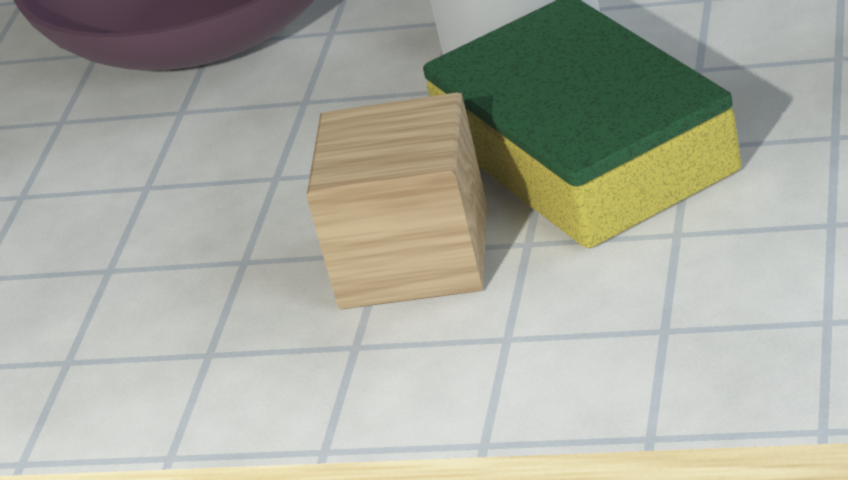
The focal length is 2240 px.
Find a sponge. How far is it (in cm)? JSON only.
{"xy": [588, 119], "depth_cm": 80.4}
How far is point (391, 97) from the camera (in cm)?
91.0
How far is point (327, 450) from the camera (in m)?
0.738
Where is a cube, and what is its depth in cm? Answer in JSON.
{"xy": [398, 201], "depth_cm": 76.9}
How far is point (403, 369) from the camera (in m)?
0.764
